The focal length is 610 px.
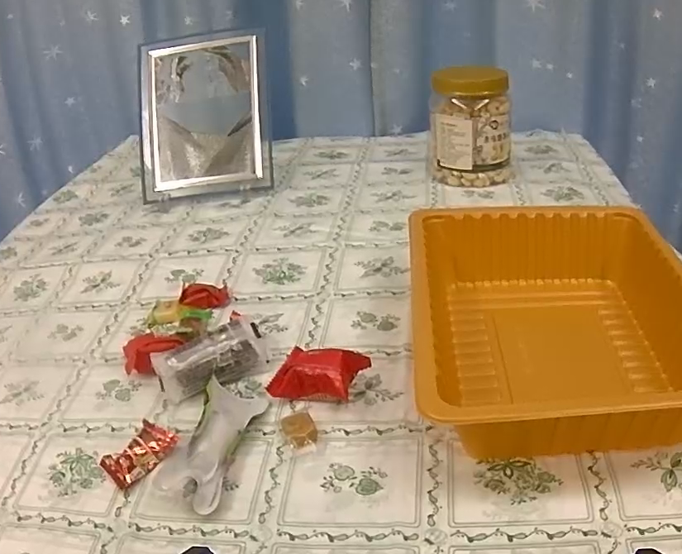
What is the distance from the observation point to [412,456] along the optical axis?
37.6 cm

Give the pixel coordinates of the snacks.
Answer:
(226,371)

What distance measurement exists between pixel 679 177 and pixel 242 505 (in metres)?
1.003

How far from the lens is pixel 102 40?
977mm

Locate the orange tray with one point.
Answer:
[590,425]

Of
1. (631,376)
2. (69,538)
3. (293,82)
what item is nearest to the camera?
(69,538)

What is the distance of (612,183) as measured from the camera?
2.429 ft

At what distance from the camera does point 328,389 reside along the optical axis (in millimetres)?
420

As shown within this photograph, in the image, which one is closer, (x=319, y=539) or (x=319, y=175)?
(x=319, y=539)

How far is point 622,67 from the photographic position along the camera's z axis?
3.104ft

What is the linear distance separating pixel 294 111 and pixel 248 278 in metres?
0.473

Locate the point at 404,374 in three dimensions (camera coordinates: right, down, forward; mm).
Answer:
(47, 71, 449)

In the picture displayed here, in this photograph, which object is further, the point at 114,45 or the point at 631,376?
the point at 114,45

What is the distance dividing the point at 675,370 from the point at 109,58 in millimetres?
993

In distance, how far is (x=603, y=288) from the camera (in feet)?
1.723

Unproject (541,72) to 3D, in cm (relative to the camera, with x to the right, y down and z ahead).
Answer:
(30.3, -33.7, 91.5)

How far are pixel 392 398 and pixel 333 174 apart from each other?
1.507ft

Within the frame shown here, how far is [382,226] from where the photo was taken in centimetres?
66.6

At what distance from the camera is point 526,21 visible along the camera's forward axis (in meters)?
0.888
